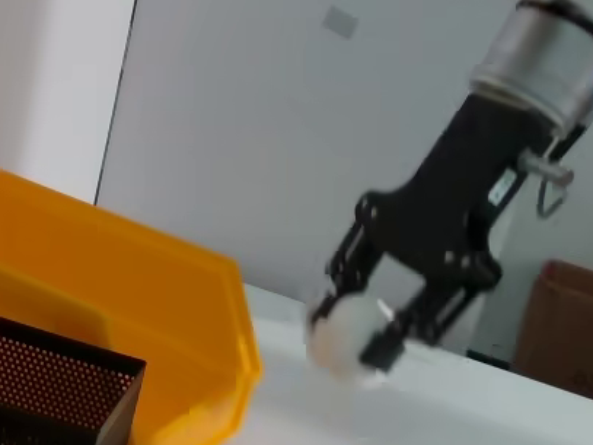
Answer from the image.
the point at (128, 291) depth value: 21.2 in.
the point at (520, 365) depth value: 99.5 in.
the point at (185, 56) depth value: 33.9 in.
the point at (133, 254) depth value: 21.1 in.
